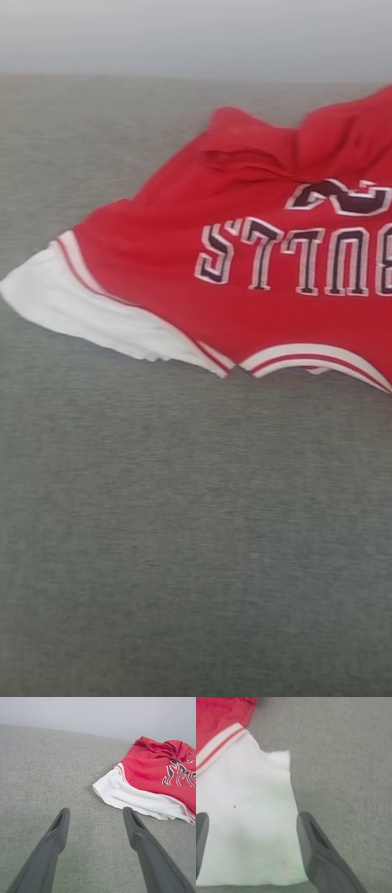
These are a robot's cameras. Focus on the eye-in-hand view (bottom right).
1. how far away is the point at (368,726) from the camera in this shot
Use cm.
Approximately 25.8 centimeters.
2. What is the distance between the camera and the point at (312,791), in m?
It's about 0.206 meters away.
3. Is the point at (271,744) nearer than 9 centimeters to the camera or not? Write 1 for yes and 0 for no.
0
